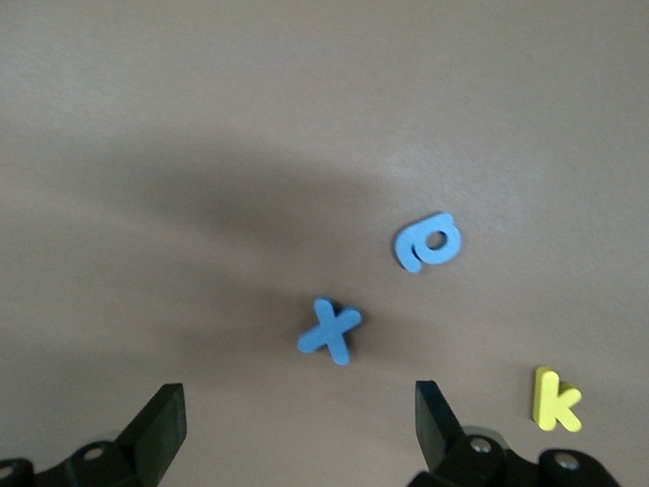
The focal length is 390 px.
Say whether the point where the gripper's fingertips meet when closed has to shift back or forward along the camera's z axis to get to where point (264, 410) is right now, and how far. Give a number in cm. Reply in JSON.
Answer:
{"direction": "forward", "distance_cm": 6.0}

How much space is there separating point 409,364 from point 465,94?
0.476 feet

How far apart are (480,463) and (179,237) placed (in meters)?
0.177

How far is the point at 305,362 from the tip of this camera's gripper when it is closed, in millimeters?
56

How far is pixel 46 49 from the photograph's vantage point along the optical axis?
0.206 meters

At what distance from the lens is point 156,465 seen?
0.123 metres

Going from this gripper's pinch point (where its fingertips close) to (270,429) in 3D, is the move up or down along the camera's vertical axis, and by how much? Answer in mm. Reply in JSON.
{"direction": "down", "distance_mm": 47}

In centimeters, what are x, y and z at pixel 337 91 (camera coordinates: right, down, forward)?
(0.5, -7.9, 20.1)

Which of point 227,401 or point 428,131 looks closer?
point 428,131

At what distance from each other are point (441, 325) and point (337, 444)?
0.091 meters

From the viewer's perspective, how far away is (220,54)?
20.1cm

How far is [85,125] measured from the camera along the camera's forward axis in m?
0.210

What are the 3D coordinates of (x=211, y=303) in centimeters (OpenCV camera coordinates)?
(-6.4, 3.3, 21.8)

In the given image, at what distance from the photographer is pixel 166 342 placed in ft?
0.729

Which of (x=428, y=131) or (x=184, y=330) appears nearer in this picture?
(x=428, y=131)

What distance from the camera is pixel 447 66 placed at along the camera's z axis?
19.6 cm

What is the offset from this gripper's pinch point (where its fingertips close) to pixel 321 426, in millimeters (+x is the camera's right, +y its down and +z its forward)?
(8, 44, 59)

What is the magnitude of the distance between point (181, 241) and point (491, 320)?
17.4cm

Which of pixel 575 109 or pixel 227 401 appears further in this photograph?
pixel 227 401

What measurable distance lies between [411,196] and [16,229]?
0.220 metres

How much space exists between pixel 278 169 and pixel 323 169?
0.079 ft

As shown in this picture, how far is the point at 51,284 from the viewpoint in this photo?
0.728 ft

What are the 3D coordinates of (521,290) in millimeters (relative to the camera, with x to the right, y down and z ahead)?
(104, 24, 207)

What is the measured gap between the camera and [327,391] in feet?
0.723

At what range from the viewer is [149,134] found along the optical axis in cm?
20.8
